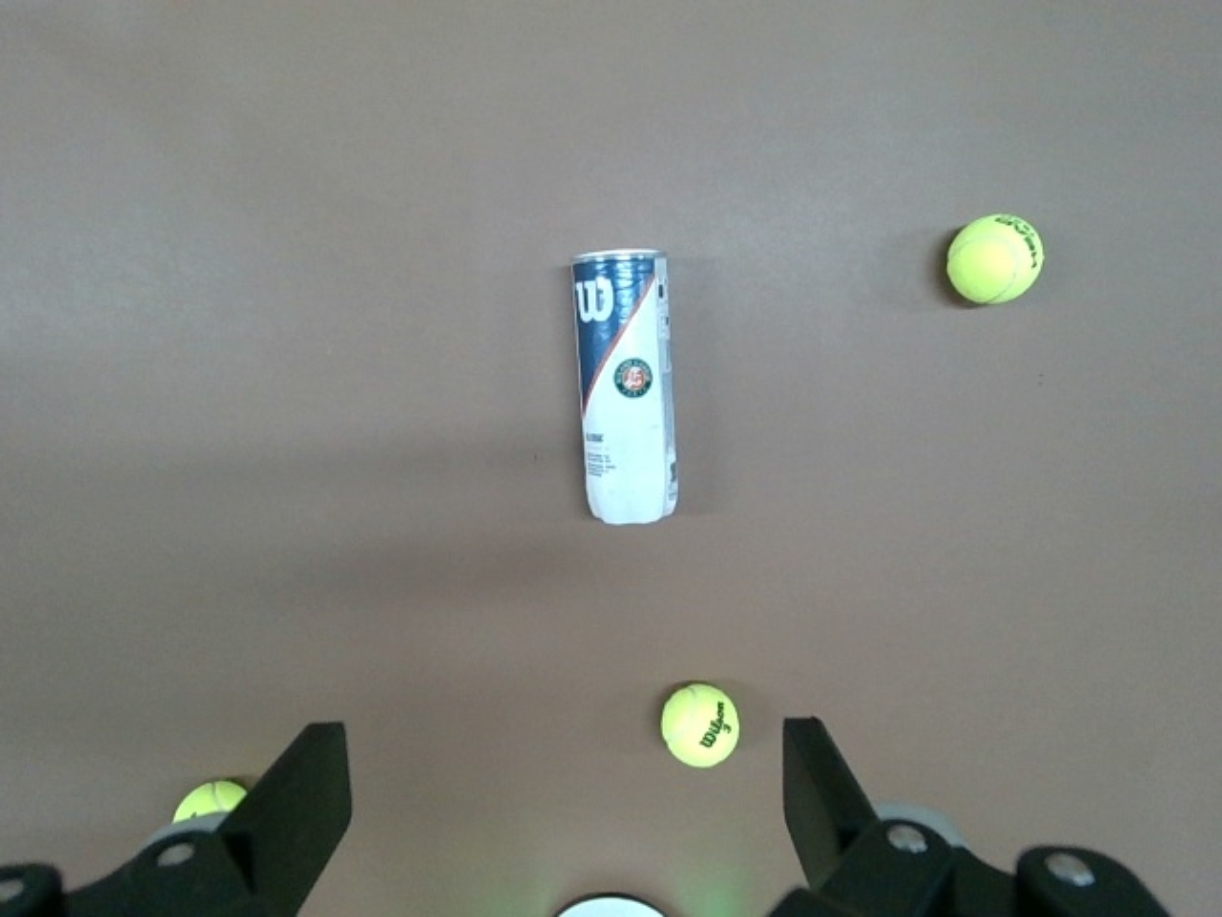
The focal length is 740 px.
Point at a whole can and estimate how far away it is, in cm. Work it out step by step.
Pixel: (621, 297)
Opposite edges: (618, 249), (632, 522)
Apparent size = √((632 - 618)² + (522 - 249)²) = 273 px
Real size ≈ 20.8 cm
Distance = focal length · real size / apparent size = 740 · 20.8 / 273 = 56.4 cm
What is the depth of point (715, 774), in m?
0.697
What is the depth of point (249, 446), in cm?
65.3
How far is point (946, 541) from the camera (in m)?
0.646
